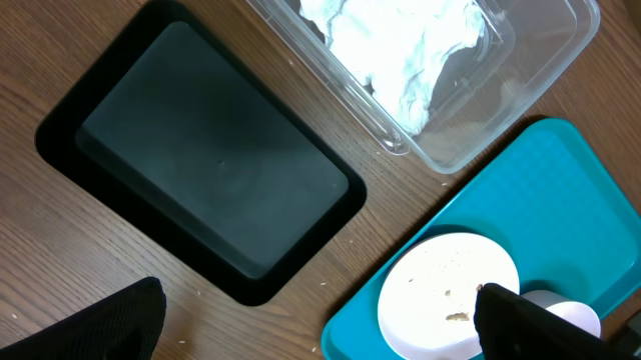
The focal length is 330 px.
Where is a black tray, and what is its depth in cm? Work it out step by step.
Position in the image: (170, 134)
Edge pixels: (95, 64), (302, 264)
Size in the image = √((302 - 95)² + (264 - 64)²) = 288 px
Physical size ≈ 29.5 cm
Distance from the camera = focal length × physical size / size in the image = 330 × 29.5 / 288 = 33.8 cm
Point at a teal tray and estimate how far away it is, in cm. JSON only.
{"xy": [544, 203], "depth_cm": 41.5}
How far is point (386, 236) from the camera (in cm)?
39.6
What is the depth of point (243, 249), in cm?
37.3
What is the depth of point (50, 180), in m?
0.326
